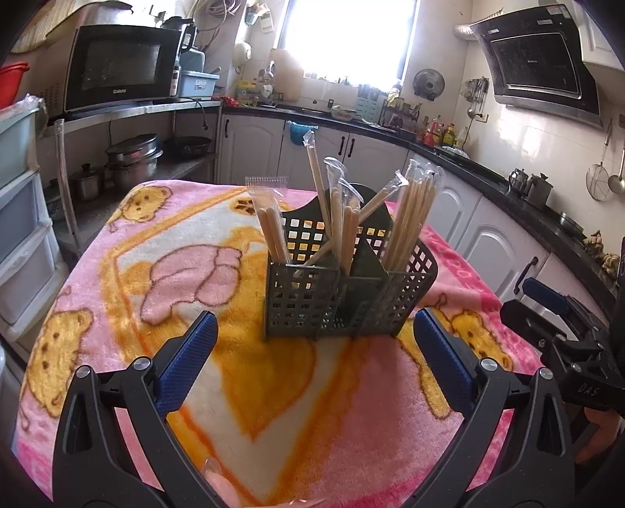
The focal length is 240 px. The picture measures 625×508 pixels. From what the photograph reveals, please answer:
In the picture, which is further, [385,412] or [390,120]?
[390,120]

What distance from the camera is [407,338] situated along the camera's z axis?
287 mm

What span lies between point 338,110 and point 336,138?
16.32 inches

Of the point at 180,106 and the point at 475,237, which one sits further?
the point at 180,106

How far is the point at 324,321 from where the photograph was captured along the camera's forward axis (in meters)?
0.255

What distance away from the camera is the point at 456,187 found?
0.893 metres

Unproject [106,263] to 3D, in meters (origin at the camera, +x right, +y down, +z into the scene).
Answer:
(-0.323, 0.023, 0.275)

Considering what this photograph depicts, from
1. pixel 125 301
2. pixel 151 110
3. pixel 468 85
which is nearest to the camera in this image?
pixel 125 301

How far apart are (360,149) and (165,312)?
1.461m

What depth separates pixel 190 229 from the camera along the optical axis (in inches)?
15.70

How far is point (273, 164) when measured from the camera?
1495 mm

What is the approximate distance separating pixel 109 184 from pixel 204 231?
74.9cm

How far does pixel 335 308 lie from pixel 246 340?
0.104 meters

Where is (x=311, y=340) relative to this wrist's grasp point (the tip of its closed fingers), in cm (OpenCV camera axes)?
(0.0, 7.0, 13.3)

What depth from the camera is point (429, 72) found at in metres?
1.462

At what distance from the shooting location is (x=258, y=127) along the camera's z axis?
135.8cm

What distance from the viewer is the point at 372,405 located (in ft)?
0.668

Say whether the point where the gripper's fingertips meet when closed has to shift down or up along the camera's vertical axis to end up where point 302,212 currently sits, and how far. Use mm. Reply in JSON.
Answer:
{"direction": "up", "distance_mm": 73}

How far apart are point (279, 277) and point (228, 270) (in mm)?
157

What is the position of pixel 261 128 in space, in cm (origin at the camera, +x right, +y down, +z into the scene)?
(-31.4, -76.2, 136.3)

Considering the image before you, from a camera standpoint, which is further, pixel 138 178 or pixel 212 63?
pixel 212 63

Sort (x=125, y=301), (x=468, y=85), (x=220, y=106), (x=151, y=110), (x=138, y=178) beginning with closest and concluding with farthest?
1. (x=125, y=301)
2. (x=151, y=110)
3. (x=138, y=178)
4. (x=220, y=106)
5. (x=468, y=85)

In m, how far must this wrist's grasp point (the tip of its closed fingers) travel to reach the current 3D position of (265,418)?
0.135

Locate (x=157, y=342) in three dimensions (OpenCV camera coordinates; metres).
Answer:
(-0.169, 0.103, 0.211)

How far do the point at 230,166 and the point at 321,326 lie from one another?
1.509 metres

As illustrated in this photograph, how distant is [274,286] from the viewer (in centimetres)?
21.1

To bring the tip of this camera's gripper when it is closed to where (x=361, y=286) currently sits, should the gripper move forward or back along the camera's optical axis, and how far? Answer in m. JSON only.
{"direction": "forward", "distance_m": 0.101}
